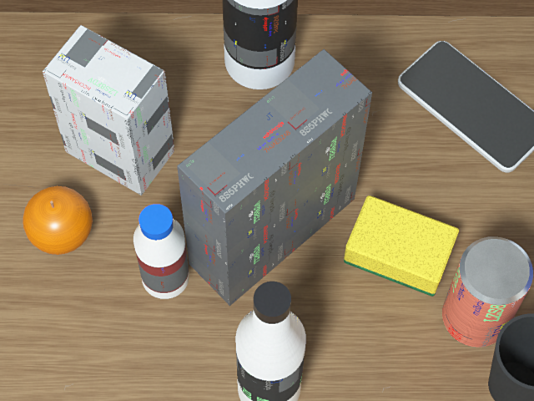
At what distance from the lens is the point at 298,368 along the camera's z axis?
1073 millimetres

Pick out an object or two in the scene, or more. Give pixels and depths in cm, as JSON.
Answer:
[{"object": "bottle", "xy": [161, 252], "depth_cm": 112.7}]

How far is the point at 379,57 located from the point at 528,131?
0.590 ft

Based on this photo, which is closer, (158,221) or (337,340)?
(158,221)

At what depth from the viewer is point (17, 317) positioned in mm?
1209

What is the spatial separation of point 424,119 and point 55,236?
0.41 meters

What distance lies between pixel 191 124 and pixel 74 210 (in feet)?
0.58

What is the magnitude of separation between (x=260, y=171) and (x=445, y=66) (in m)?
0.37

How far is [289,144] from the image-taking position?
1051 millimetres

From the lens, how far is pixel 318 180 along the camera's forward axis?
113.9 centimetres

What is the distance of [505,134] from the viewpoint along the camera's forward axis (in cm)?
129.3

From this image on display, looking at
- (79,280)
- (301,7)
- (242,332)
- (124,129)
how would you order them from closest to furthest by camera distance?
(242,332) < (124,129) < (79,280) < (301,7)

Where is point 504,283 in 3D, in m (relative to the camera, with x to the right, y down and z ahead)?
(0.211, 0.074, 1.097)

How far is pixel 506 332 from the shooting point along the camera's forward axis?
111.1cm

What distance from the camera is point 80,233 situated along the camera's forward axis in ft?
3.94

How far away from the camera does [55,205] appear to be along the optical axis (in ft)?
3.91

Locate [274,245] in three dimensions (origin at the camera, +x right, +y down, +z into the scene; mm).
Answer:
(8, 43, 1181)

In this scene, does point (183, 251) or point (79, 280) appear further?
point (79, 280)
